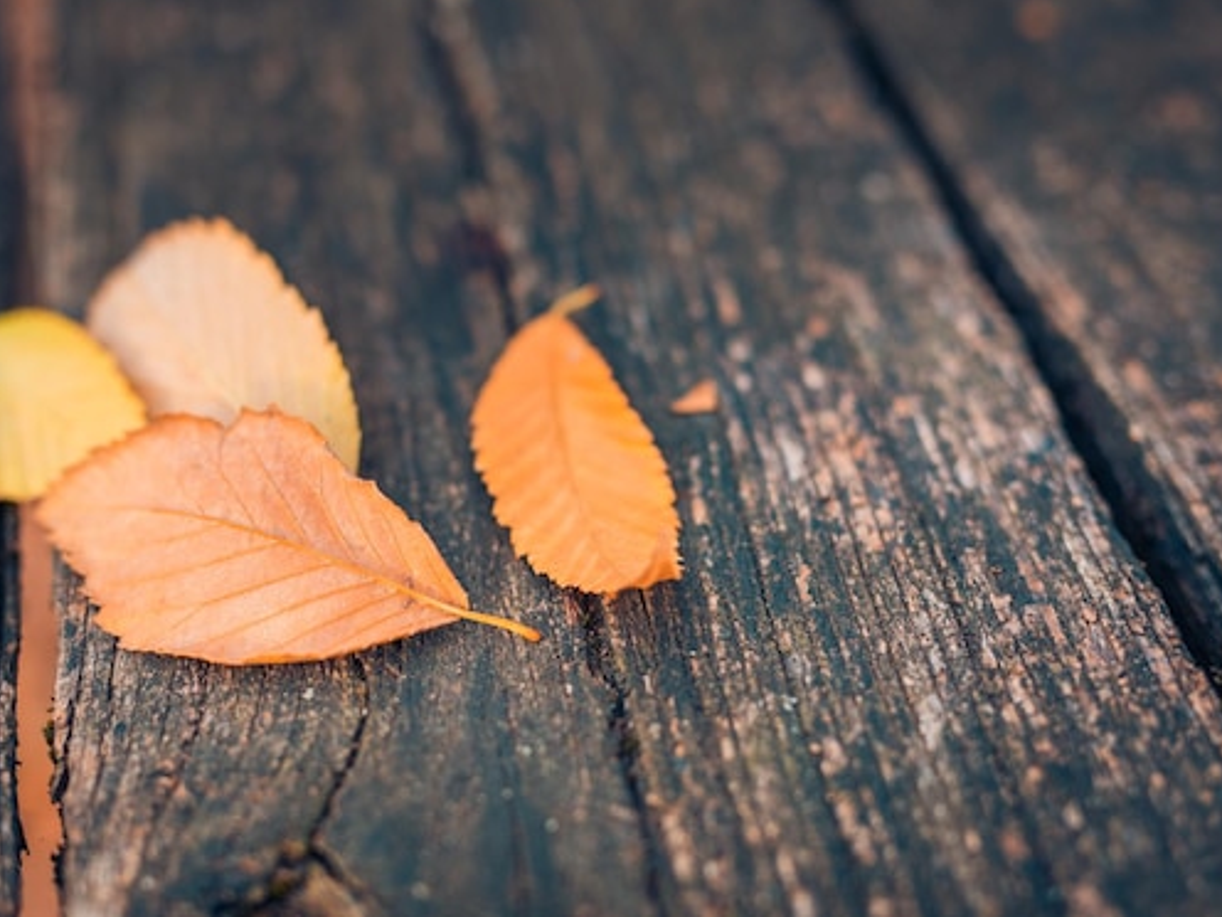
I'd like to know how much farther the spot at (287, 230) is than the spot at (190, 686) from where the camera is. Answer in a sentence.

That's about 6.8 cm.

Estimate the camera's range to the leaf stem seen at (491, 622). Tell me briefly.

Roughly 25.6 cm from the viewpoint.

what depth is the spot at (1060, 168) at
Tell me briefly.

About 32.4 cm from the camera.

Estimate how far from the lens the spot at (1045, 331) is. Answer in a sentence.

The camera is 29.7 cm from the spot at (1045, 331).

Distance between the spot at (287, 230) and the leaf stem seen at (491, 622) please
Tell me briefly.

About 9.0 cm apart.

